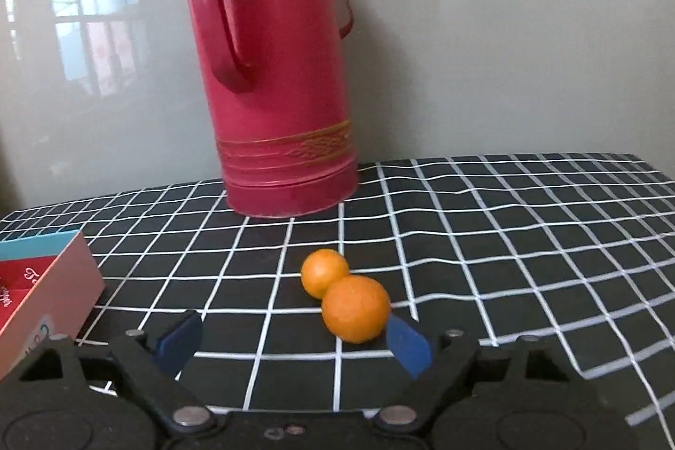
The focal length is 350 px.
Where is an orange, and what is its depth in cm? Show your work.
Pixel: (355, 304)
Edge pixels: (338, 336), (374, 280)
Apparent size = √((374 − 338)² + (336 − 280)²) = 67 px
True size ≈ 3.6 cm
Depth = focal length × true size / apparent size = 350 × 3.6 / 67 = 18.8 cm
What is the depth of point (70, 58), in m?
0.403
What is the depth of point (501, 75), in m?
0.370
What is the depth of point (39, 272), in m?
0.262
